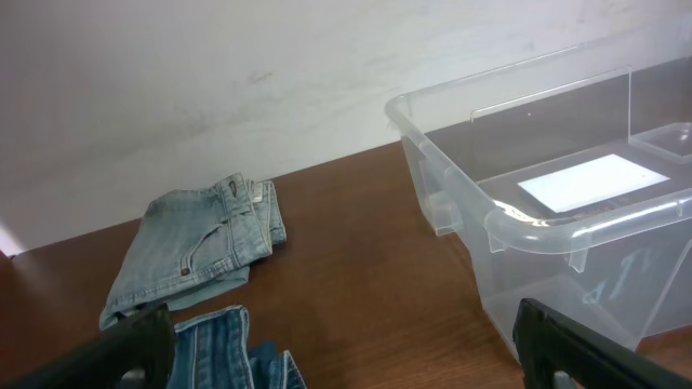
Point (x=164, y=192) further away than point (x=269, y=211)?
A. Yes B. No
A.
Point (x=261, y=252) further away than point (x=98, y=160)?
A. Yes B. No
B.
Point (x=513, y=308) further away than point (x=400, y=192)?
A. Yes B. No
B.
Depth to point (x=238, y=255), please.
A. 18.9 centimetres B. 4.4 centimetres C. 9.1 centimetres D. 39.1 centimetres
D.
